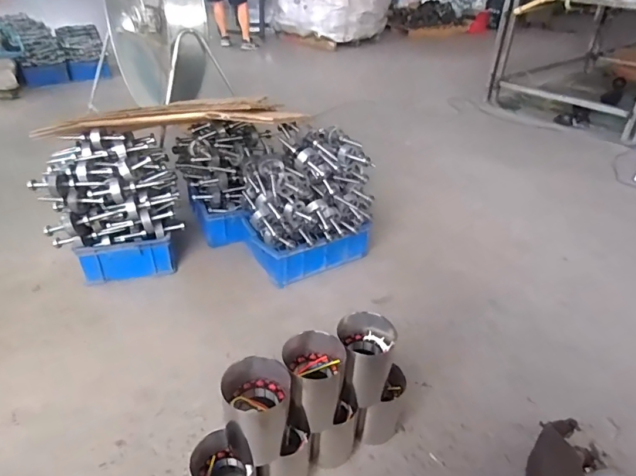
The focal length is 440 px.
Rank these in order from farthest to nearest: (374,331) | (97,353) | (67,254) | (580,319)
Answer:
1. (67,254)
2. (580,319)
3. (97,353)
4. (374,331)

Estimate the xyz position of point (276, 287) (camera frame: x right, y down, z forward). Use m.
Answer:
(-0.140, 0.165, 1.459)

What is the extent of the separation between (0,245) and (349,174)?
4.028ft

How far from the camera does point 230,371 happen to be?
82.3 centimetres

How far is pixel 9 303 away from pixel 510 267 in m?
1.69

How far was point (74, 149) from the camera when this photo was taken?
1389 mm

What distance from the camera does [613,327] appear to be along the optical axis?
1.29 metres

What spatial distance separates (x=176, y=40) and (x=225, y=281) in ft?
3.24

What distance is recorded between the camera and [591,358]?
1.29m

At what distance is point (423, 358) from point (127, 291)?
94.4cm

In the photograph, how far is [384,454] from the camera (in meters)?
1.00

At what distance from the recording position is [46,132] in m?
1.33

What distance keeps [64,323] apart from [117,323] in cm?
14.3

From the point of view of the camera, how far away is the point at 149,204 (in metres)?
1.38

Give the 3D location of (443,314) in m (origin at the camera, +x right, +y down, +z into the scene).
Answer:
(0.393, 0.239, 1.368)

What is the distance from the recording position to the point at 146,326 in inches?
51.07

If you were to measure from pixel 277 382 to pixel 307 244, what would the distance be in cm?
65.4

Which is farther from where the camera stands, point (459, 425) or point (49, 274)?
point (49, 274)

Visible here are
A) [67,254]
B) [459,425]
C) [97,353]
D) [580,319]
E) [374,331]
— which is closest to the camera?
[374,331]

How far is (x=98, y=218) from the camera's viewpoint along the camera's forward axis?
1.34m

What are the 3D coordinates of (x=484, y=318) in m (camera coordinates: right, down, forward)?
(0.520, 0.250, 1.369)

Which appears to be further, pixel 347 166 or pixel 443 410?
pixel 347 166

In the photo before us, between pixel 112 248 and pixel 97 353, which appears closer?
pixel 97 353
